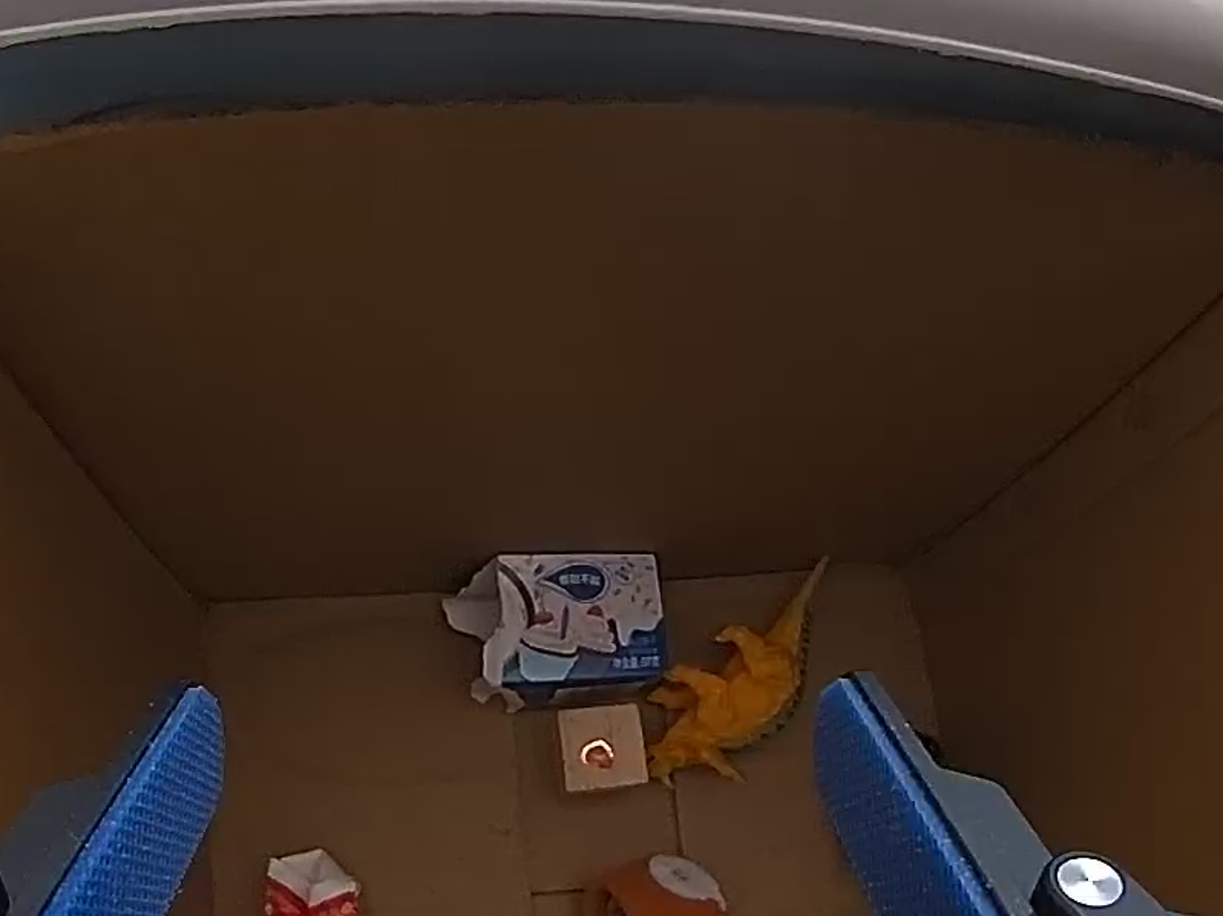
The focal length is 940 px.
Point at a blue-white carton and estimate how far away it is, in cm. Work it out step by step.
Pixel: (580, 633)
Edge pixels: (461, 631), (662, 619)
Size in the image = sqrt((662 - 461)^2 + (631 - 619)^2) = 201 px
True size: about 8.7 cm
Depth = focal length * true size / size in the image = 940 * 8.7 / 201 = 40.7 cm
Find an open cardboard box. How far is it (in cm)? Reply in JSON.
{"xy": [26, 408], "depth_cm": 22.9}
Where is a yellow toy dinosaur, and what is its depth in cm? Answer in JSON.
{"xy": [737, 697], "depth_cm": 38.8}
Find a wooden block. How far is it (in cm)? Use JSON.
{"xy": [601, 748], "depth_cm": 37.7}
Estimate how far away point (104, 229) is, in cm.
17.9
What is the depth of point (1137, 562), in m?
0.28
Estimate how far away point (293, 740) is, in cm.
39.5
